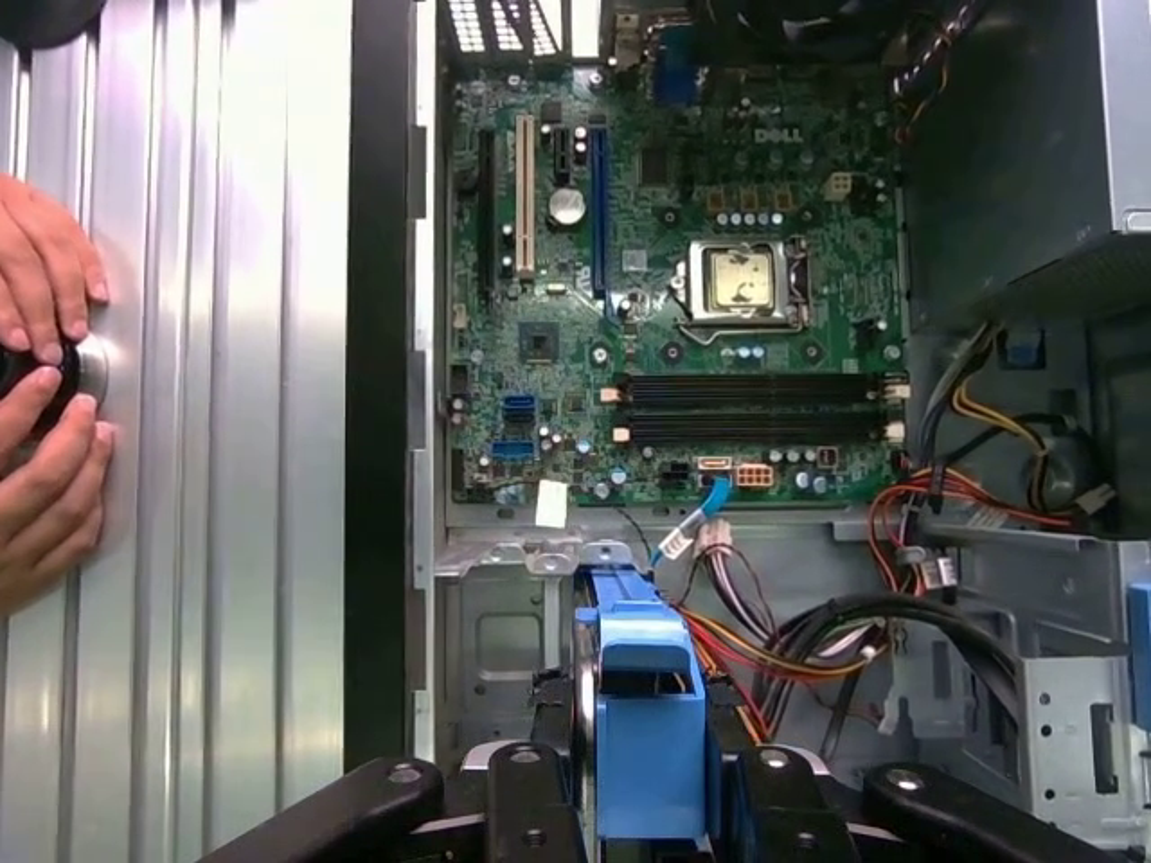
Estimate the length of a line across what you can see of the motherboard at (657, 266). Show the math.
True size ~ 24.8 cm
Edge pixels: (452, 266), (898, 266)
Size in the image = 898 - 452 = 446 px
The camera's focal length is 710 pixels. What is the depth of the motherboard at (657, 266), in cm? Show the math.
Distance from the camera = focal length * true size / size in the image = 710 * 24.8 / 446 = 39.5 cm
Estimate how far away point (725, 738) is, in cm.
12.4
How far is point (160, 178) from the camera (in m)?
0.416
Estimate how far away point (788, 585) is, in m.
0.390
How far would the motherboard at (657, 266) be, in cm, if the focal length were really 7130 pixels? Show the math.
Distance from the camera = focal length * true size / size in the image = 7130 * 24.8 / 446 = 396.5 cm
